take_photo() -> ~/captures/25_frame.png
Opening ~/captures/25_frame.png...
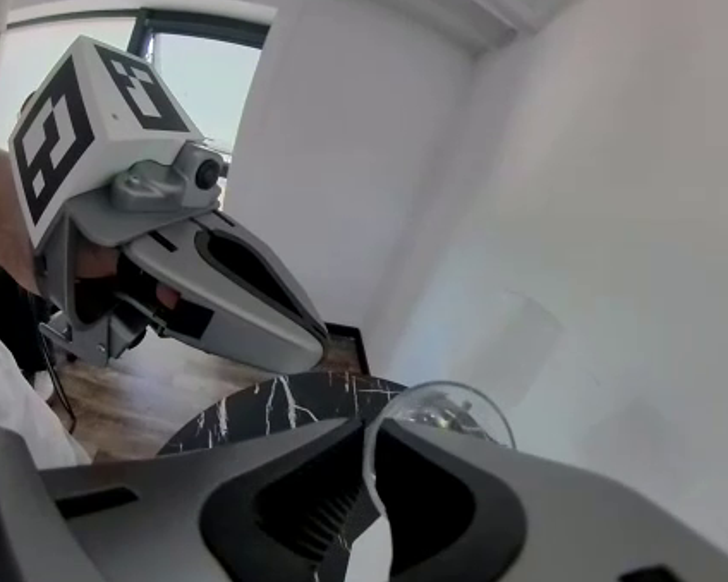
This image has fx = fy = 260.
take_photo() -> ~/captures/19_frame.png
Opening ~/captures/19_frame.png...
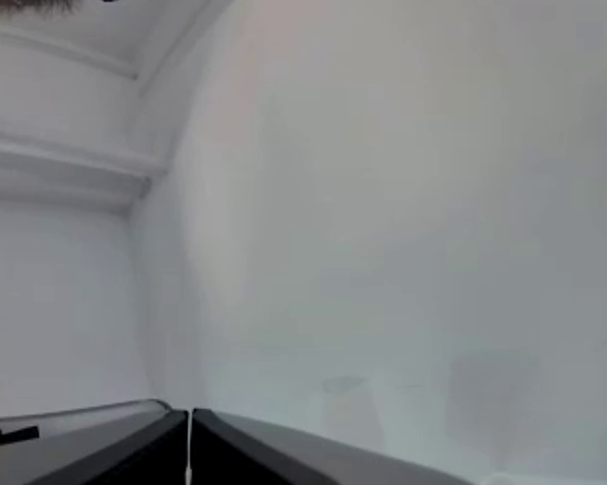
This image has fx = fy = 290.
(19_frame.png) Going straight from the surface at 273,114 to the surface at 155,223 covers 82 centimeters.
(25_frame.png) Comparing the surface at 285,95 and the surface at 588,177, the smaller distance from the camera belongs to the surface at 588,177.
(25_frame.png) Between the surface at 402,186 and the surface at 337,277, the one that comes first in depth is the surface at 402,186.
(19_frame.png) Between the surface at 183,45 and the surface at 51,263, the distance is 135 centimeters.
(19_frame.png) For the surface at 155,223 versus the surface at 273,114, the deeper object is the surface at 155,223.
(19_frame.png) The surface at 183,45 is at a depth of 136 centimeters.
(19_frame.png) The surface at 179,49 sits 139 centimeters from the camera.
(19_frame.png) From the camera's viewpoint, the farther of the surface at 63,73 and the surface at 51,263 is the surface at 63,73.
